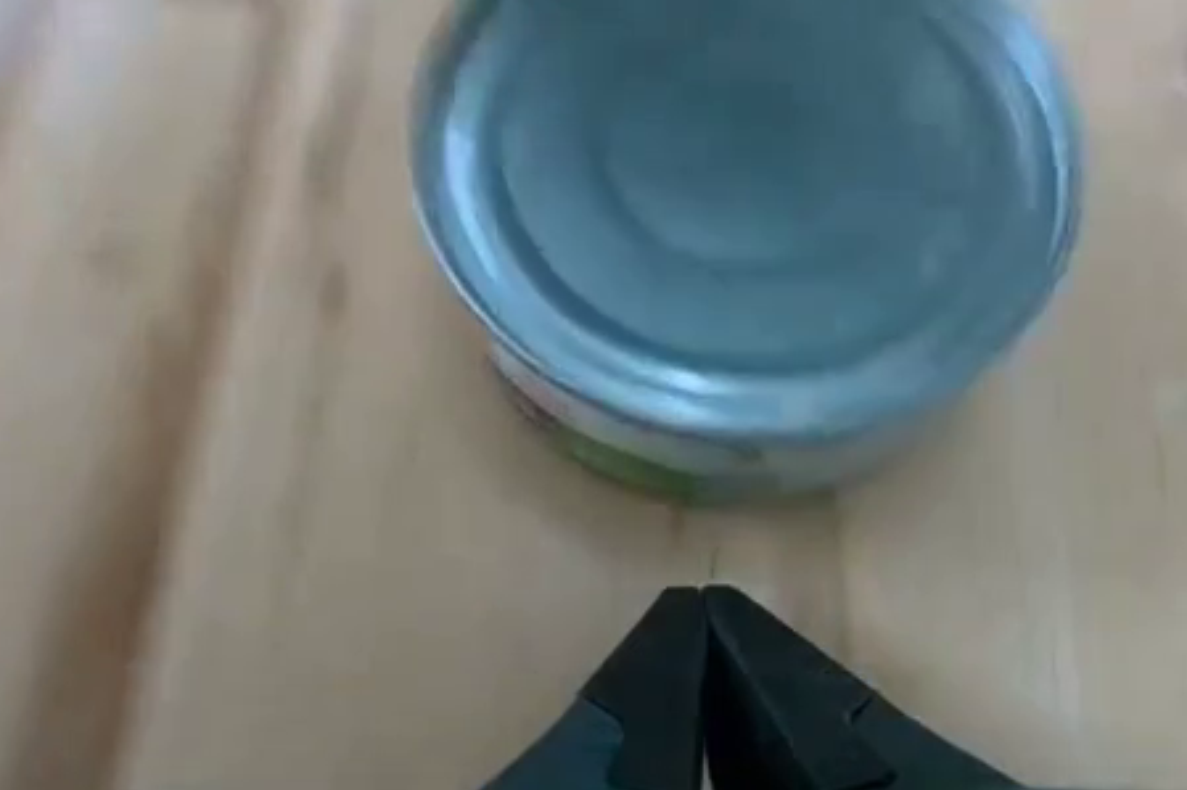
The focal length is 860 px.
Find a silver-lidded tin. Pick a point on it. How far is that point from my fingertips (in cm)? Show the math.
Where the fingertips would meet: at (709, 630), depth: about 11.0 cm
Silver-lidded tin: at (749, 194), depth: about 10.5 cm
Forward = object depth - fingertip depth = 10.5 - 11.0 = -0.5 cm
Right of the fingertips: about 0.5 cm
Down from the fingertips: about -5.4 cm
Total distance = sqrt(forward^2 + right^2 + down^2) = sqrt((-0.5)^2 + 0.5^2 + (-5.4)^2) = 5.4 cm
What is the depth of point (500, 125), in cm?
10.5
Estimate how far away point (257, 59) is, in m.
0.152
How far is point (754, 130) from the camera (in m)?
0.106
